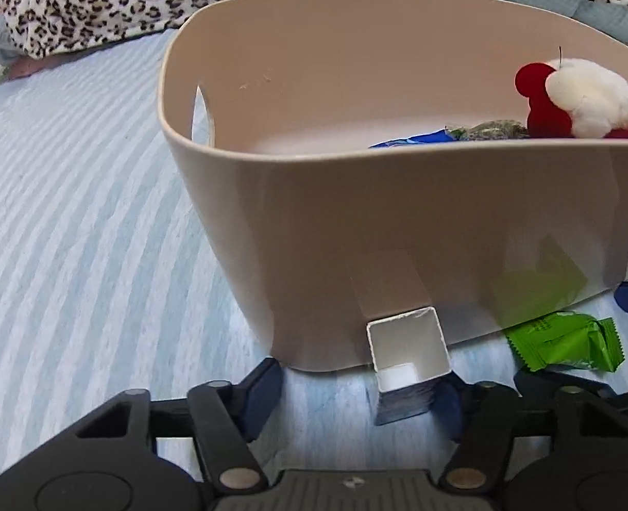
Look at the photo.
Can you measure the beige tub at [456, 226] to the green packet at [567, 343]?
A. 156 mm
B. 106 mm
B
Can you measure the small open-topped carton at [407, 361] to the red-and-white plush at [586, 97]?
A. 95 mm
B. 136 mm
C. 67 mm
B
Can you tell me whether the small open-topped carton at [407, 361] or the beige tub at [456, 226] is closer to the camera?
A. the small open-topped carton
B. the beige tub
B
The spot at pixel [470, 7] and the spot at pixel [605, 322]: distance?
A. 845 mm
B. 122 mm
C. 444 mm
D. 233 mm
D
Measure the spot at pixel [607, 196] to the spot at pixel [192, 249], straight line.
A. 197 mm
B. 368 mm
A
Give me the depth of the spot at pixel [605, 322].
A. 99 mm
B. 145 mm
C. 68 mm
B
